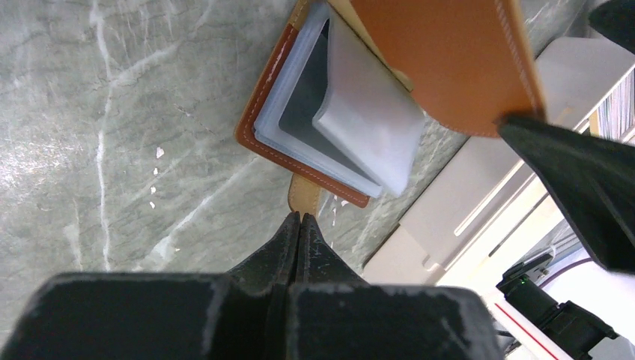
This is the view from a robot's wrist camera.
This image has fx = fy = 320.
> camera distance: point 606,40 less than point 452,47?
No
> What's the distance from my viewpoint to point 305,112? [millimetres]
It's about 139 mm away.
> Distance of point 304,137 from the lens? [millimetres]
Somewhere near 143 mm.
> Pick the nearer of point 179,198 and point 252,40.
That's point 252,40.
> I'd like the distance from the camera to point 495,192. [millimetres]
It's 230 mm away.
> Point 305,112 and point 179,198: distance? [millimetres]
Roughly 83 mm.
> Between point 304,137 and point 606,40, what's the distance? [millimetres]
Straight line: 230 mm.
